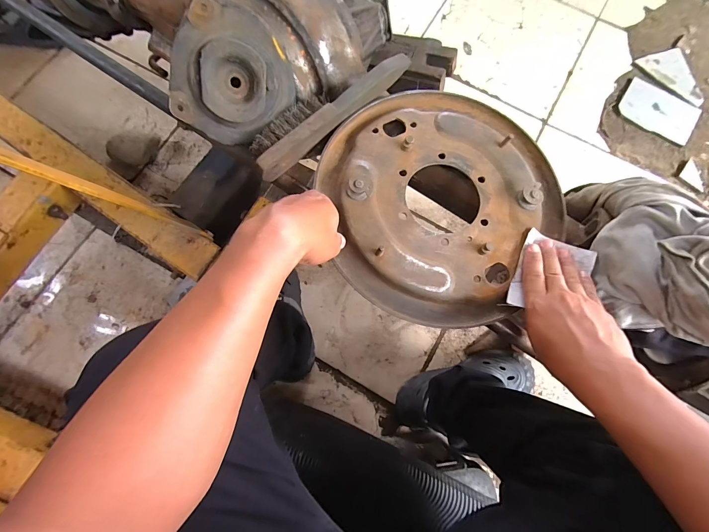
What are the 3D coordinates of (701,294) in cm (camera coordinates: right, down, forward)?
(31.4, 2.5, 29.2)

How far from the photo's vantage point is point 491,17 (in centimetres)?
89.8

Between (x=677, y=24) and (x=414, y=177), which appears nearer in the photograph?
(x=414, y=177)

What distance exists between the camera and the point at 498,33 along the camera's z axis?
2.932 ft

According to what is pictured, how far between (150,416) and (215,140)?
326mm

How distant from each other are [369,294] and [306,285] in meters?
0.381

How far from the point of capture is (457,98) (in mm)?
434

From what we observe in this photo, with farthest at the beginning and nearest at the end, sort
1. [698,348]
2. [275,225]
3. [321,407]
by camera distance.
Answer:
[321,407]
[698,348]
[275,225]

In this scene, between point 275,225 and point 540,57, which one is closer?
point 275,225

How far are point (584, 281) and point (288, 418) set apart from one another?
0.424m

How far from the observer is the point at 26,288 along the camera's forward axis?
0.681m

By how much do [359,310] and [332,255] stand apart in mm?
422

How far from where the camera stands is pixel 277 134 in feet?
1.280

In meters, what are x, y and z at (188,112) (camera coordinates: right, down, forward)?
(-0.195, -0.181, 0.378)

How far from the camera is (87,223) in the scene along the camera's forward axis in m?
0.732

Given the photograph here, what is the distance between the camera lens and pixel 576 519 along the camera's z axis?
26.5 centimetres

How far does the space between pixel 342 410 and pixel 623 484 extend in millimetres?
491

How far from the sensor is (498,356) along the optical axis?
2.167ft

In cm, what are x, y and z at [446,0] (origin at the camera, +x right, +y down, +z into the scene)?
(26.2, -75.4, 91.6)

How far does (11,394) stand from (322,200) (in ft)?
2.552

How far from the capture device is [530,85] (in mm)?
859

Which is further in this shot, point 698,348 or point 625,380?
point 698,348

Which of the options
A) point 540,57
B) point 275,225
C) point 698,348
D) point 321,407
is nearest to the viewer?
point 275,225
